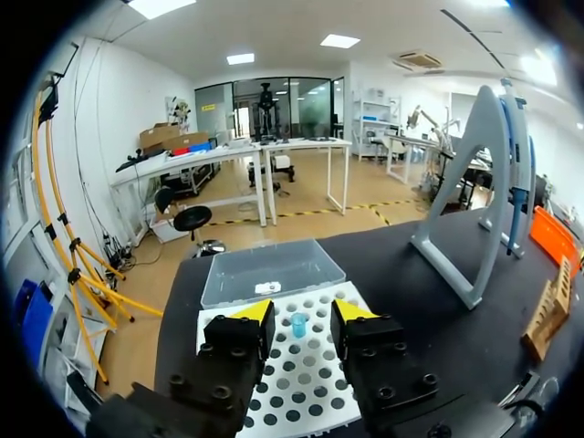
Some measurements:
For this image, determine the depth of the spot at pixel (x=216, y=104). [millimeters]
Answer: I'd estimate 4213 mm.
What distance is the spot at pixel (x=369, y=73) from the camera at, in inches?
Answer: Its depth is about 130.4 in.
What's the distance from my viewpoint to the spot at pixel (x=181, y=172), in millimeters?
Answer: It's 2303 mm away.
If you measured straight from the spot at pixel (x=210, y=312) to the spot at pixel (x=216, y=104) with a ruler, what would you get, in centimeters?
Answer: They're about 587.7 cm apart.
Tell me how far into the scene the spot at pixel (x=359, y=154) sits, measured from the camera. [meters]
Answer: Depth: 4.073 m.
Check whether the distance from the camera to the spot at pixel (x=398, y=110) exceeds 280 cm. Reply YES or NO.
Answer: YES
